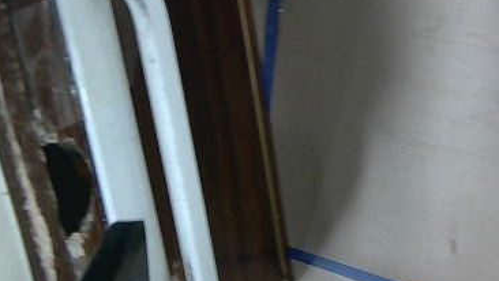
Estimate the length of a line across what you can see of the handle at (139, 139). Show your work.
Real span ≈ 3.9 cm
Opposite edges: (92, 151), (188, 128)
Span in pixels = sqrt((188 - 92)^2 + (151 - 128)^2) = 99 px
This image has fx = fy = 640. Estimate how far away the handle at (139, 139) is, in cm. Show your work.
Depth = focal length * real span / span in pixels = 640 * 3.9 / 99 = 25.2 cm
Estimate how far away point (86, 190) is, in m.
0.254
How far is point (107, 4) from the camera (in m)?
0.251
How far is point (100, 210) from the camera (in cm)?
25.8
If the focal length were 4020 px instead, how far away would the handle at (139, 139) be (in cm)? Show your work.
Depth = focal length * real span / span in pixels = 4020 * 3.9 / 99 = 158.4 cm
